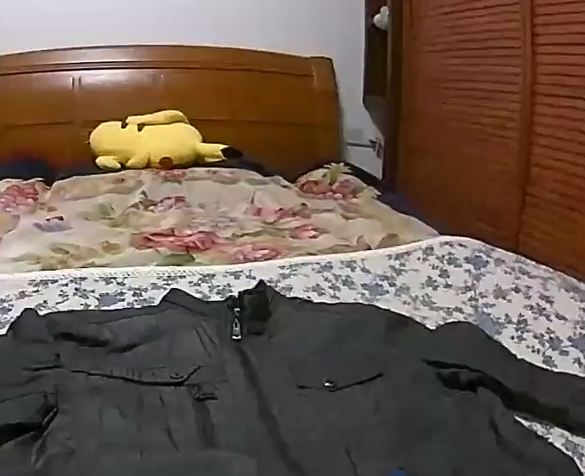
Range to the wooden headboard at [152, 87]?
1: 3.5 m
2: 1.9 m
3: 1.0 m
4: 6.4 m
-> 2: 1.9 m
Depth reading at the blue-flowered white sheet at [515, 278]?
1: 0.9 m
2: 1.8 m
-> 1: 0.9 m
For this image, determine the depth of the yellow plush toy at [152, 139].
1: 1.8 m
2: 2.8 m
-> 1: 1.8 m
Tell me the distance from the camera to the rose-patterned quilt at [160, 217].
1: 1.4 m
2: 0.6 m
3: 0.9 m
-> 1: 1.4 m
Could you tell me how far apart the rose-patterned quilt at [160, 217] and the blue-flowered white sheet at [515, 278] really are?
1: 1.3 m
2: 0.9 m
-> 2: 0.9 m
